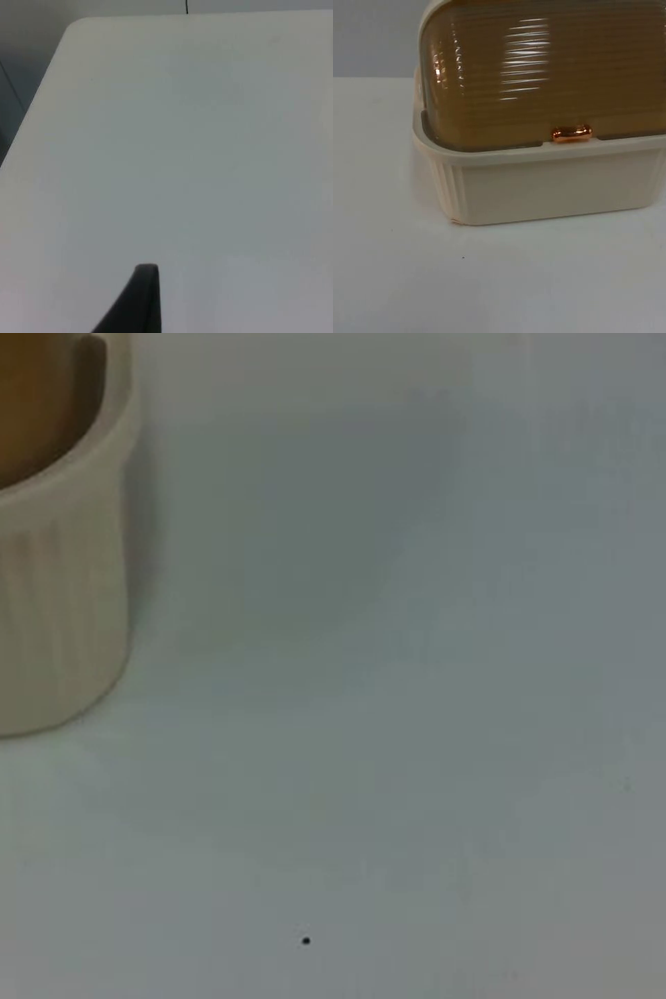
| the spot at (198, 857) z distance from camera (mm) | 472 |
| camera-to-spot at (438, 979) distance (mm) | 437 |
| dist the spot at (192, 497) to the spot at (194, 908) (mm) | 246 |
| the spot at (92, 869) depth from viewpoint (mm) | 466 |
| the spot at (192, 497) compared to the spot at (194, 908), nearer | spot at (194, 908) |
| the spot at (351, 513) depth beyond the spot at (447, 796) (mm) | 123 |
